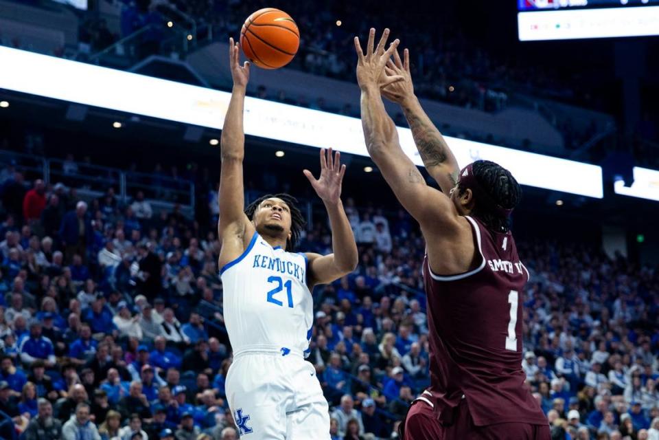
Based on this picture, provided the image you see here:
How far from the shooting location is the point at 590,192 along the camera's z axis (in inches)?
987

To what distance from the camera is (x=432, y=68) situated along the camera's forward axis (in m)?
26.1

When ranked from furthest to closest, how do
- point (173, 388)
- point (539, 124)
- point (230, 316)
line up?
point (539, 124), point (173, 388), point (230, 316)

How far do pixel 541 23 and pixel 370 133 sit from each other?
20.1 m

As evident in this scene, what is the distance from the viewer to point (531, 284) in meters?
23.4

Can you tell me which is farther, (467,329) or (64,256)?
(64,256)

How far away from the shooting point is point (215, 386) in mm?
13312

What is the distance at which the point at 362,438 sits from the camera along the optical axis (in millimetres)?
13273

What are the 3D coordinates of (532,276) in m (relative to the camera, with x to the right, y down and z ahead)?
(5.06, 1.40, 23.97)

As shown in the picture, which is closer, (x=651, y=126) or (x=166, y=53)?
(x=166, y=53)

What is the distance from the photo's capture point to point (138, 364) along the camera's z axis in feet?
42.5

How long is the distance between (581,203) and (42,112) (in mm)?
14720

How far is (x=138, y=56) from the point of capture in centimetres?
1856

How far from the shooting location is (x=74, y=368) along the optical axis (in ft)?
39.9

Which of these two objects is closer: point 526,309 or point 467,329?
point 467,329

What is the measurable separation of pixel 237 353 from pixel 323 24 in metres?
21.6

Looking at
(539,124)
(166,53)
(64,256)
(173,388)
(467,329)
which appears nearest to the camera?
(467,329)

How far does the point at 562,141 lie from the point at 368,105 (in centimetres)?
2370

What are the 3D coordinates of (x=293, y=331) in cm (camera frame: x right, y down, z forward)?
(-21, 64, 553)

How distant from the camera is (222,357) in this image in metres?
14.1

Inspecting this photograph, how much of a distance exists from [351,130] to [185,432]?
10.9 m

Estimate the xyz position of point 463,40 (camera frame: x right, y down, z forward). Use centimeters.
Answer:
(435, -583, 3131)

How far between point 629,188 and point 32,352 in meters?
17.6
